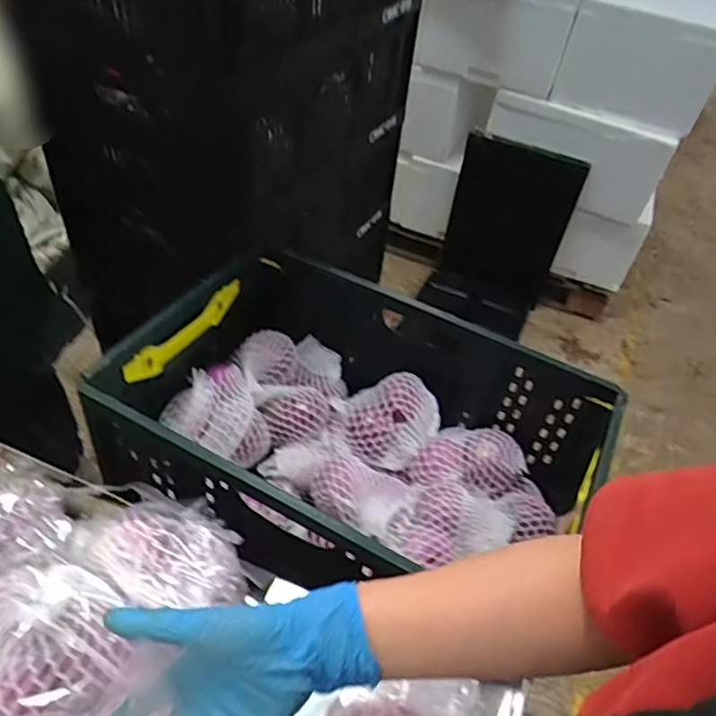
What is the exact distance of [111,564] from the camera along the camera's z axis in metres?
0.53

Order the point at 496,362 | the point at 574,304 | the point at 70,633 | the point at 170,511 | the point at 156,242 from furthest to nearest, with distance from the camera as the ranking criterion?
the point at 574,304 → the point at 156,242 → the point at 496,362 → the point at 170,511 → the point at 70,633

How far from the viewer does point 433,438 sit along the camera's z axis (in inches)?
34.42

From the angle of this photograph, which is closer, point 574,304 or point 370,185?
point 370,185

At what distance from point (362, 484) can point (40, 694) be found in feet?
1.44

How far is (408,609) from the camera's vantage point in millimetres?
404

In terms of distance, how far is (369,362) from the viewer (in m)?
1.00

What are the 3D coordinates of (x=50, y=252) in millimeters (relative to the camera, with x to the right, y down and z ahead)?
(-837, -287, 1661)

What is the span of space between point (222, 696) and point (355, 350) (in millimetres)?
646

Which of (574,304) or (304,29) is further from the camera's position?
(574,304)

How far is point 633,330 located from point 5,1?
155.3 centimetres

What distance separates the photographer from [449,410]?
950 millimetres

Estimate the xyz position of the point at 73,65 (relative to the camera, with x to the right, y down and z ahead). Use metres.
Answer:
(-0.404, -0.414, 0.864)

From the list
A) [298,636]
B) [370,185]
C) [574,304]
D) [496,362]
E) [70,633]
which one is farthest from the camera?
[574,304]

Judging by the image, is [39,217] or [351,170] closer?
[351,170]

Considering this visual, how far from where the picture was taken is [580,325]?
169.5cm

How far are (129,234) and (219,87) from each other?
0.35 metres

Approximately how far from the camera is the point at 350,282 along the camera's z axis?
2.879 ft

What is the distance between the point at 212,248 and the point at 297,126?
230 mm

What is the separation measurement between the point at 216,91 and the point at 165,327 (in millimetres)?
318

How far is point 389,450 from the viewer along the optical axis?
894mm

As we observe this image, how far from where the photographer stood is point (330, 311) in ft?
3.14

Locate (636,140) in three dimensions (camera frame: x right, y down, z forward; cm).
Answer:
(53.5, -41.8, 117.2)
